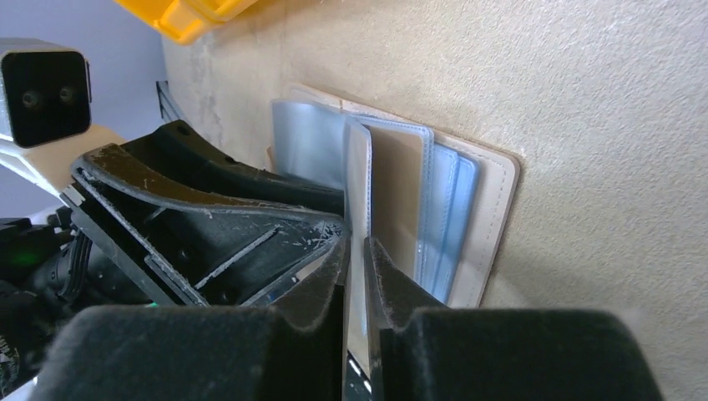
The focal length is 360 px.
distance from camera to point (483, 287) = 5.8 inches.
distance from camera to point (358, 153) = 7.0 inches.
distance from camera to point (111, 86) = 22.3 inches.
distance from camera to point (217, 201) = 6.7 inches.
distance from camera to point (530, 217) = 4.9 inches.
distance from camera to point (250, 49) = 10.9 inches.
